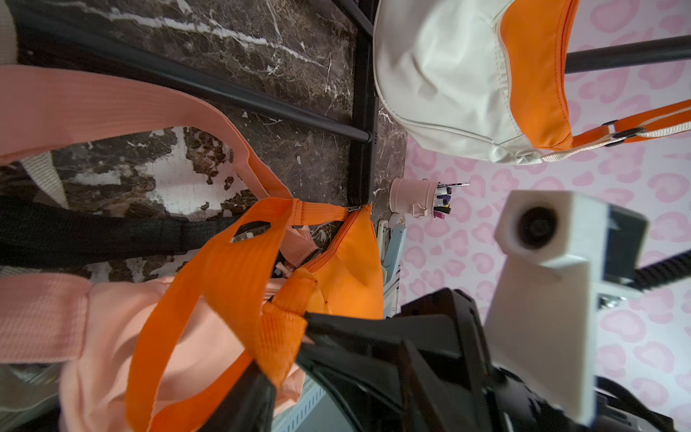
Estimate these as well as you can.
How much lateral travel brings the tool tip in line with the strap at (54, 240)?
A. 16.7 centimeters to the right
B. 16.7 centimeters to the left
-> B. 16.7 centimeters to the left
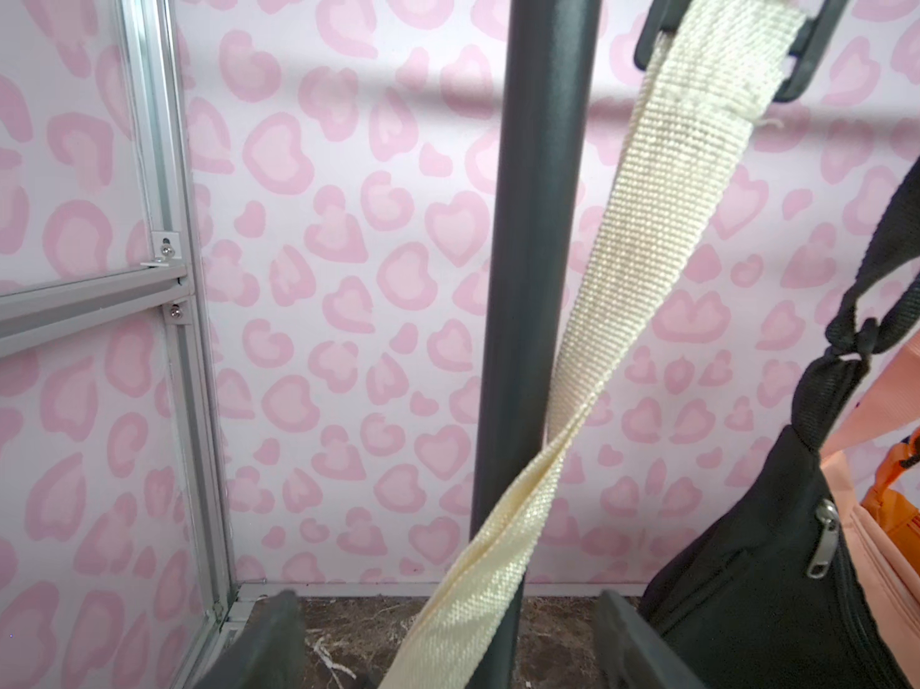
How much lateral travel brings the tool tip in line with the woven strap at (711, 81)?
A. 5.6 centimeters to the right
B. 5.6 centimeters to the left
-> A. 5.6 centimeters to the right
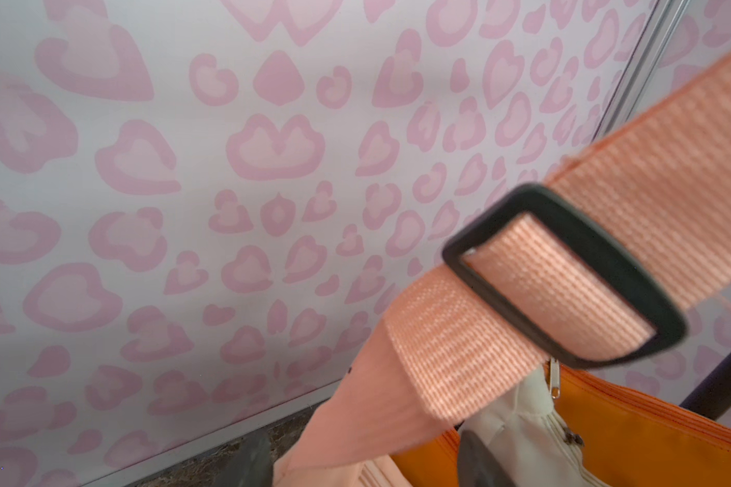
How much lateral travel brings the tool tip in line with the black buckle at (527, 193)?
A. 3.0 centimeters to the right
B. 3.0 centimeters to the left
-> A. 3.0 centimeters to the right
